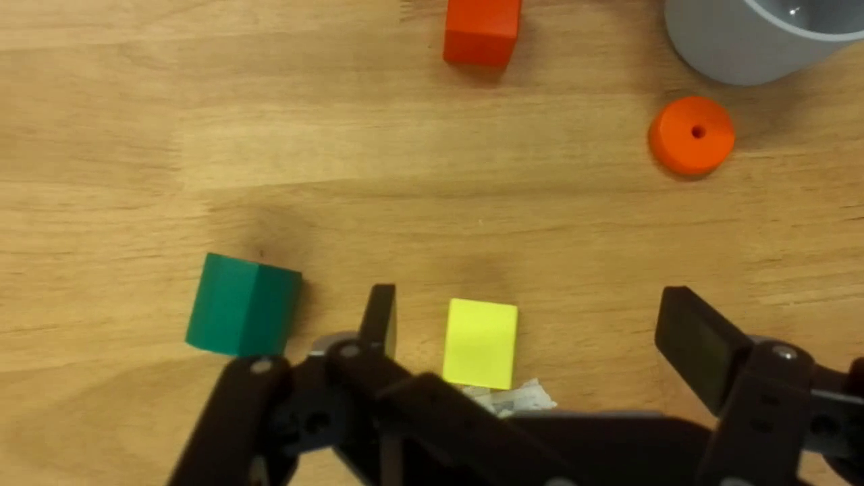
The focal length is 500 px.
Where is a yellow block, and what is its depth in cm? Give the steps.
Position in the image: (481, 321)
Edge pixels: (476, 385), (484, 301)
Size in pixels = √((484 - 476)² + (385 - 301)²) = 84 px
True size ≈ 3.4 cm
Distance from the camera = focal length × true size / size in pixels = 500 × 3.4 / 84 = 20.2 cm
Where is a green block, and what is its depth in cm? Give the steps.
Position in the image: (247, 295)
Edge pixels: (196, 298), (291, 320)
Size in pixels = √((291 - 196)² + (320 - 298)²) = 98 px
True size ≈ 3.8 cm
Distance from the camera = focal length × true size / size in pixels = 500 × 3.8 / 98 = 19.4 cm
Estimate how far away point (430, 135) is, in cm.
24.1
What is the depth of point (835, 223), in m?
0.24
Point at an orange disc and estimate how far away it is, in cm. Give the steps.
Position in the image: (691, 133)
Edge pixels: (667, 166), (718, 104)
Size in pixels = √((718 - 667)² + (166 - 104)²) = 80 px
True size ≈ 3.9 cm
Distance from the camera = focal length × true size / size in pixels = 500 × 3.9 / 80 = 24.4 cm
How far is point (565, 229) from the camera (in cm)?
23.7
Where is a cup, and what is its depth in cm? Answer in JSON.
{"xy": [745, 41], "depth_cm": 20.6}
